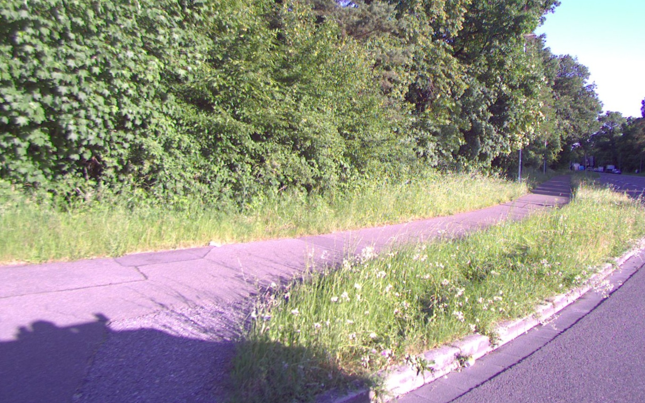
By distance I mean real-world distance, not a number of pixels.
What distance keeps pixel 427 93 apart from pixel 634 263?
15.9 metres

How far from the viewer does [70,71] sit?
24.1ft

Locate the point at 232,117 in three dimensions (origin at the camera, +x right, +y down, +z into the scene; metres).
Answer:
(-1.90, -1.71, 9.84)

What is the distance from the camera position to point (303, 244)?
7.88 m

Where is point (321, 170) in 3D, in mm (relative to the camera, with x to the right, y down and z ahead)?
(-18, -718, 11054)

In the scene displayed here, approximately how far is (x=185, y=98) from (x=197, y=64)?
1.09 m

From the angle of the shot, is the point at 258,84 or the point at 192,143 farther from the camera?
the point at 258,84

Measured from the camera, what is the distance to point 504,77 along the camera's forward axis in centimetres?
2182

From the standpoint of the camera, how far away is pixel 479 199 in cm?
1534

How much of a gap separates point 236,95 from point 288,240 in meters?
3.38

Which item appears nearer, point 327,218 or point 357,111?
point 327,218

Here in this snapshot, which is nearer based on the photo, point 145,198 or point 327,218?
point 145,198

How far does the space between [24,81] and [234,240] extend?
4.13 meters

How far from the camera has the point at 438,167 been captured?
1657cm

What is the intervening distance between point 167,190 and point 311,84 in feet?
15.1

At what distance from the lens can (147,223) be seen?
296 inches

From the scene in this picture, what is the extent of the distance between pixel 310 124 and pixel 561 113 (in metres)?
71.2

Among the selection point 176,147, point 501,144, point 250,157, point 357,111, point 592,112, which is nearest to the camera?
point 176,147

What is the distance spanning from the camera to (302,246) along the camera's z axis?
25.1 ft

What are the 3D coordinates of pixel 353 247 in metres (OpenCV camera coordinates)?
(0.51, 0.73, 7.79)

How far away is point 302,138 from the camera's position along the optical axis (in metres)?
11.0

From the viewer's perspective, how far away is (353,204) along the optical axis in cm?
1056

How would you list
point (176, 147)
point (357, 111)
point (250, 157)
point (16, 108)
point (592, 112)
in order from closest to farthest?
point (16, 108), point (176, 147), point (250, 157), point (357, 111), point (592, 112)
